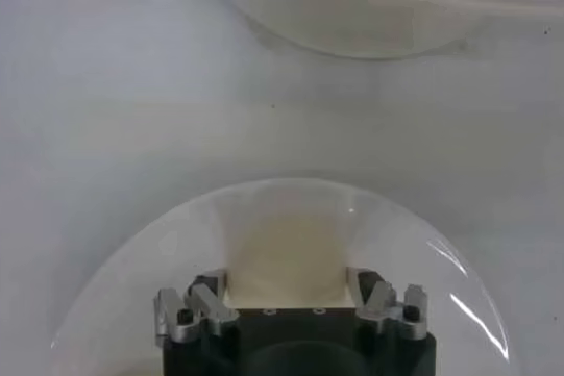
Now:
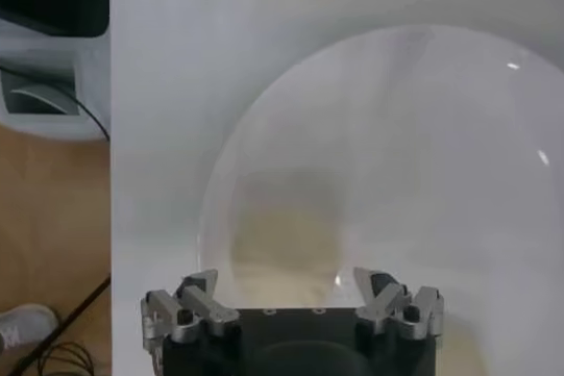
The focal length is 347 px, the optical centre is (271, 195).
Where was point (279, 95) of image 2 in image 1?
[134, 243]
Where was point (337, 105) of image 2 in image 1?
[198, 252]
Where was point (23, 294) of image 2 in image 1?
out of view
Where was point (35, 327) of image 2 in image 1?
out of view
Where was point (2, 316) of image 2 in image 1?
out of view
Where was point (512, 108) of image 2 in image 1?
[378, 249]
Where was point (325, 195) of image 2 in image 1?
hidden
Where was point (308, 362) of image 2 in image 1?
on the gripper
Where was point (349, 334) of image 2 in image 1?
on the gripper
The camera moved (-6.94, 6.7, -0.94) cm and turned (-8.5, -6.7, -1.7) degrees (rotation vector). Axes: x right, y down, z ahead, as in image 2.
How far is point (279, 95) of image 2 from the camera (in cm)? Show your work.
Match in image 1: (134, 243)
Lens distortion: small
With the camera's turn undone = (134, 243) rotated by (8.5, 6.7, 1.7) degrees = (179, 187)
Disparity in x = 179 - 279 = -100 px
Pixels from centre = 179 - 271 = -92 px
Depth = (focal length * move right - pixels from centre * move ahead) / disparity = (347 * (-6.94) - (-92) * (-0.94)) / (-100) = (-2408.18 - 86.48) / (-100) = -2494.66 / (-100) = 24.9 cm
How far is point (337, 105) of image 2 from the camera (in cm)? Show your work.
Match in image 1: (198, 252)
Lens distortion: small
With the camera's turn undone = (198, 252) rotated by (8.5, 6.7, 1.7) degrees = (239, 198)
Disparity in x = 239 - 337 = -98 px
Pixels from centre = 239 - 271 = -32 px
Depth = (focal length * move right - pixels from centre * move ahead) / disparity = (347 * (-6.94) - (-32) * (-0.94)) / (-98) = (-2408.18 - 30.08) / (-98) = -2438.26 / (-98) = 24.9 cm
